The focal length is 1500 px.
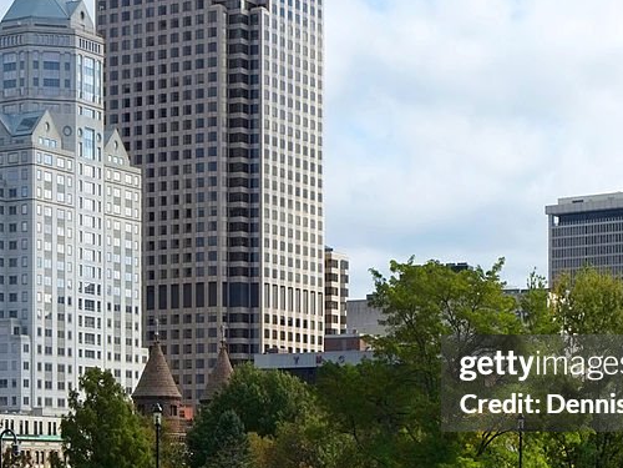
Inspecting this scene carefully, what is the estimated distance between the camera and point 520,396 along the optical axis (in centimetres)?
7137

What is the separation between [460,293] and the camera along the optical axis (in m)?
69.0

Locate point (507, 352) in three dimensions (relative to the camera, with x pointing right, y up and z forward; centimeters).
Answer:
(896, -542, 6863)

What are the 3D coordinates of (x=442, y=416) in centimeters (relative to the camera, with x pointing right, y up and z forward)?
(593, -822, 6781)

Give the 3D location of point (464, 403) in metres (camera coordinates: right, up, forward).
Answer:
(6.95, -7.72, 68.38)

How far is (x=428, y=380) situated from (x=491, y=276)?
563 cm

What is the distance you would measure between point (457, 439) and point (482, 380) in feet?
10.7

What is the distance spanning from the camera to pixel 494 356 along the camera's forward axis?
224ft

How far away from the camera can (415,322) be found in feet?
229

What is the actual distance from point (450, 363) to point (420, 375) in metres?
1.90

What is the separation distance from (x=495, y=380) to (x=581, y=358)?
9.58 meters

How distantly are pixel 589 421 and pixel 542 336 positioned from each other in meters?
9.96

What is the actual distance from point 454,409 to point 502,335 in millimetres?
4031

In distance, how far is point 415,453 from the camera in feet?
220

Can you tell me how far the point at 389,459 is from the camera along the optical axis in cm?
6725

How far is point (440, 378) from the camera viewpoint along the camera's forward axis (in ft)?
227

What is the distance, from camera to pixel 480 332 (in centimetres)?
6820

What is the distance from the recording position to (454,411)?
222 ft
